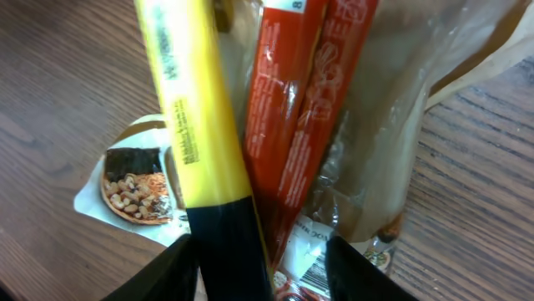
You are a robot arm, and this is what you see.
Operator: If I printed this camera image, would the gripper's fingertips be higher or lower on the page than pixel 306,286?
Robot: Higher.
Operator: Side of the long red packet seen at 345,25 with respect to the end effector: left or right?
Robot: Right.
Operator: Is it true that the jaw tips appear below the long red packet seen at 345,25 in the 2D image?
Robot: Yes.
